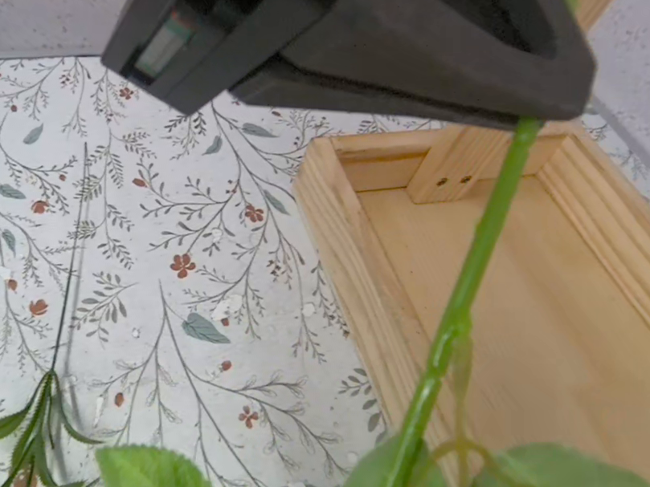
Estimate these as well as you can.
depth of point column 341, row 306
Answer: approximately 400 millimetres
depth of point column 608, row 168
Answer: approximately 496 millimetres
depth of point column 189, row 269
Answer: approximately 378 millimetres
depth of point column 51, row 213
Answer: approximately 363 millimetres
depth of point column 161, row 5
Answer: approximately 99 millimetres
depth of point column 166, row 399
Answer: approximately 320 millimetres
